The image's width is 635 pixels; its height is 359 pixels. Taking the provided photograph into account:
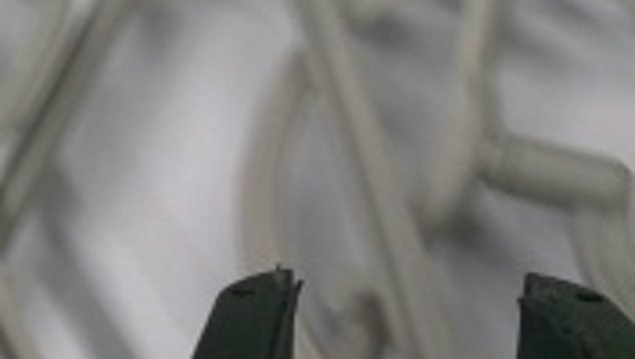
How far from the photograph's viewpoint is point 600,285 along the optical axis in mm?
164

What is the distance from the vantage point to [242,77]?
0.213m

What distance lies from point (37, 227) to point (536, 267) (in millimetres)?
122

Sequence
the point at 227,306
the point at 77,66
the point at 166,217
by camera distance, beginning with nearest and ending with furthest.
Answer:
the point at 227,306 < the point at 166,217 < the point at 77,66

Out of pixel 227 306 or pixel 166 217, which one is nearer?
pixel 227 306

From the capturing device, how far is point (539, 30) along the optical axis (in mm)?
210

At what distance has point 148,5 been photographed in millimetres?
231

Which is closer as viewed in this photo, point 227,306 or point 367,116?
point 227,306

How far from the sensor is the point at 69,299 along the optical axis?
0.185 metres

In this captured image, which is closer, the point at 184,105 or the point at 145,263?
the point at 145,263

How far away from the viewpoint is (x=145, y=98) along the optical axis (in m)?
0.214

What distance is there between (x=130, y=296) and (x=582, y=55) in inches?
5.07

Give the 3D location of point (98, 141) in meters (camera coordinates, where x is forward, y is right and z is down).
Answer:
(0.208, -0.057, -0.009)

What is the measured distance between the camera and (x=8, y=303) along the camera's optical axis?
0.183m

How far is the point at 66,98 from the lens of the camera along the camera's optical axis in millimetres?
217

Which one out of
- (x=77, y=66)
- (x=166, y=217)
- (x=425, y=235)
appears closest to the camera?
(x=425, y=235)

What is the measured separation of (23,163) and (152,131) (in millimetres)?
35

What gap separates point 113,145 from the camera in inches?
8.15

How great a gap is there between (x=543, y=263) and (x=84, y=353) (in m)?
0.107

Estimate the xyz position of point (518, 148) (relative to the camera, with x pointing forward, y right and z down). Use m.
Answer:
(0.170, 0.044, -0.006)

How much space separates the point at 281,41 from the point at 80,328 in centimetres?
9.3

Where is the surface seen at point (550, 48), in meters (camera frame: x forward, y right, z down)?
(0.207, 0.061, -0.033)

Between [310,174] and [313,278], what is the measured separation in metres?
0.028
